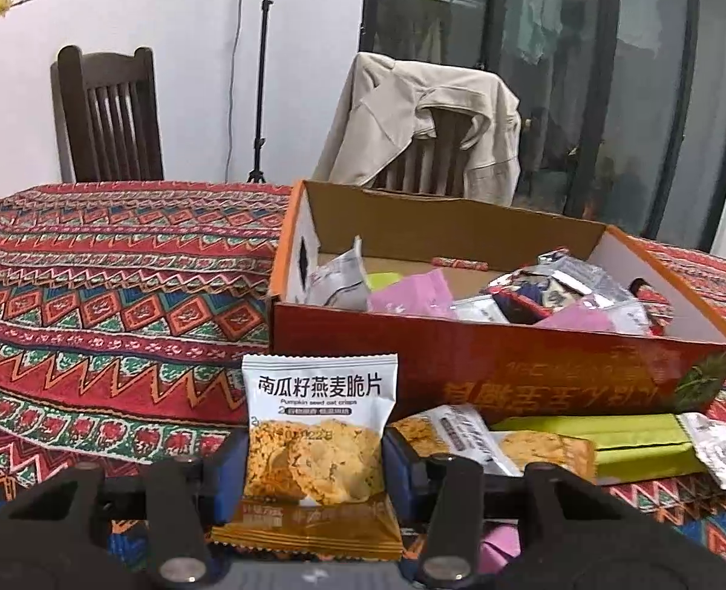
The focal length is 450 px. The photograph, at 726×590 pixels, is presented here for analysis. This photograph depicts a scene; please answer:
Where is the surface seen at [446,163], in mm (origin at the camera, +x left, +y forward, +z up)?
(-248, 1272, 385)

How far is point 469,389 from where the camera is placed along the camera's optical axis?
0.23 meters

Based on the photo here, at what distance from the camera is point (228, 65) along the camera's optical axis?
1.45m

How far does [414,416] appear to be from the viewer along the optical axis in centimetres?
21.7

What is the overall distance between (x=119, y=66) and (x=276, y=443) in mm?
960

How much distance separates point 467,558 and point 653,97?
264.3cm

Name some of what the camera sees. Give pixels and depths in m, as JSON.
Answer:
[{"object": "oat crisp packet", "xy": [317, 438], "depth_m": 0.137}, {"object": "snack box", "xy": [502, 372], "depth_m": 0.223}]

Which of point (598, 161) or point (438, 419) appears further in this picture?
point (598, 161)

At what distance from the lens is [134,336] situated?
0.27 m

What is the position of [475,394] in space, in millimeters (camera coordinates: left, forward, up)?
(-60, 230, -51)

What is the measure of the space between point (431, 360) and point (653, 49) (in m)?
2.56

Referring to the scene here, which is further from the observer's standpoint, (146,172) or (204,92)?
(204,92)

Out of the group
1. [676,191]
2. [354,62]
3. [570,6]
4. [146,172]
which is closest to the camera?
[146,172]

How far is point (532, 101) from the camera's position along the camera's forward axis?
2.17 meters

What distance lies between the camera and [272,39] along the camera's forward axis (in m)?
1.51

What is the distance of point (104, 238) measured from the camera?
1.351 ft

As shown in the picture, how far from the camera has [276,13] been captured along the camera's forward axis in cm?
147.2

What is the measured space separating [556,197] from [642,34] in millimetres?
1080
